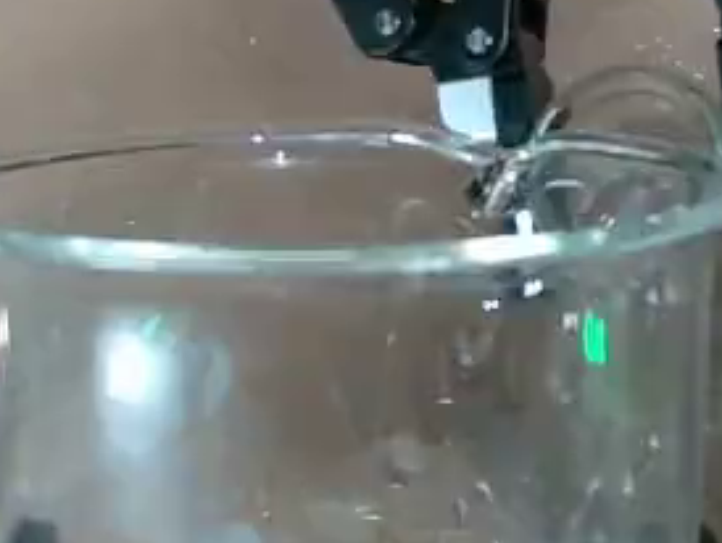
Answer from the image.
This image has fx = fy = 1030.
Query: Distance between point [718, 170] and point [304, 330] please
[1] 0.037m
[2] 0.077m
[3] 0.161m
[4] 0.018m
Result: [2] 0.077m
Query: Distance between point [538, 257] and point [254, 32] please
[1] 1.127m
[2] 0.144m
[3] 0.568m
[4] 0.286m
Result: [4] 0.286m
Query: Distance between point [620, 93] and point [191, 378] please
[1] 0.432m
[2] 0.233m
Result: [2] 0.233m
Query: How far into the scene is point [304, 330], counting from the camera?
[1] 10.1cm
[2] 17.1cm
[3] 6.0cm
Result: [2] 17.1cm
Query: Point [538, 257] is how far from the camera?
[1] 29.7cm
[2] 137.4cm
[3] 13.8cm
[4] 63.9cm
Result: [3] 13.8cm
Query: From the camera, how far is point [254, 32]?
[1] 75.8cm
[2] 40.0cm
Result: [2] 40.0cm
